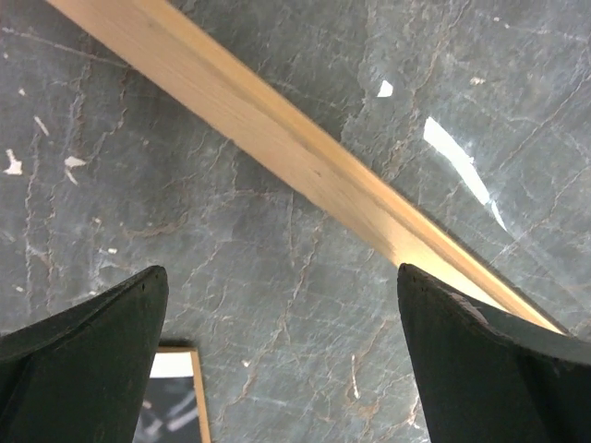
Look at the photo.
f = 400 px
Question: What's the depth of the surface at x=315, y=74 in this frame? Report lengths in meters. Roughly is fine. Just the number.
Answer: 0.15

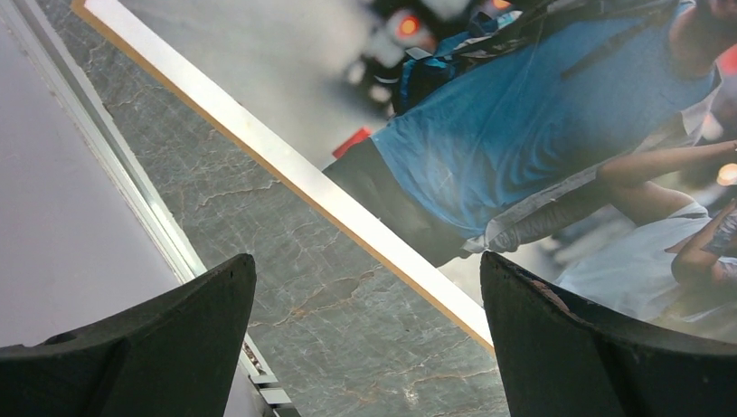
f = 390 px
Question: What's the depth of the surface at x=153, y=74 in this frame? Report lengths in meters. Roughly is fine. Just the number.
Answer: 0.20

